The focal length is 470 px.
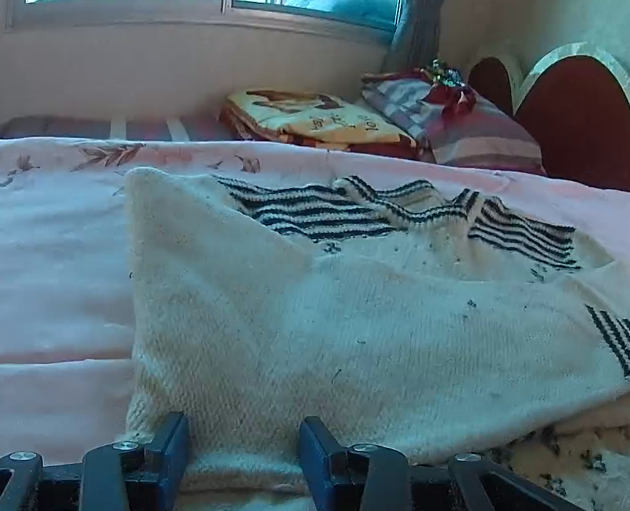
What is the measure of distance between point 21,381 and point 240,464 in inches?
3.75

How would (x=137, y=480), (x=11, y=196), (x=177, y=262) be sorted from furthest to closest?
(x=11, y=196) > (x=177, y=262) > (x=137, y=480)

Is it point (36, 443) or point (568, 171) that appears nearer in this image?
point (36, 443)

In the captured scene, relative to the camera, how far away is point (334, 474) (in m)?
0.104

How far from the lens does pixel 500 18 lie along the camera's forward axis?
196.2 centimetres

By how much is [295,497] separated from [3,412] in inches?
4.37

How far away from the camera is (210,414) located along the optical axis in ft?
0.473

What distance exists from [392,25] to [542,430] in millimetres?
2260

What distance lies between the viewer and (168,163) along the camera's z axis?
0.382 m

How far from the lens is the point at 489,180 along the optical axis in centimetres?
53.0

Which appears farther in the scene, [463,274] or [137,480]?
[463,274]

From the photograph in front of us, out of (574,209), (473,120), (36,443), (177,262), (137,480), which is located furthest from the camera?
(473,120)

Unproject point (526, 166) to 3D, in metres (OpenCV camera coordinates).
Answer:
(0.736, -0.322, 1.496)

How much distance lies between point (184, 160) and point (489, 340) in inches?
11.60

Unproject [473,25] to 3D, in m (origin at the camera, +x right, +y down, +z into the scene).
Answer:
(0.807, -1.144, 2.033)

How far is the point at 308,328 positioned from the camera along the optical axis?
0.616 ft

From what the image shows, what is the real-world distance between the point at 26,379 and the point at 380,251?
223mm

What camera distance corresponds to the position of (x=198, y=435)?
13.7 cm

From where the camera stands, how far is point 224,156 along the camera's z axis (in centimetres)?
41.0

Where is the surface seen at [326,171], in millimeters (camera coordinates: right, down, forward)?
(12, -79, 433)

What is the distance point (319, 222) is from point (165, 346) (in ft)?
0.606

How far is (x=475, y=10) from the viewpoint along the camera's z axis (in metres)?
1.998

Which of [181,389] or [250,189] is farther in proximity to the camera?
[250,189]
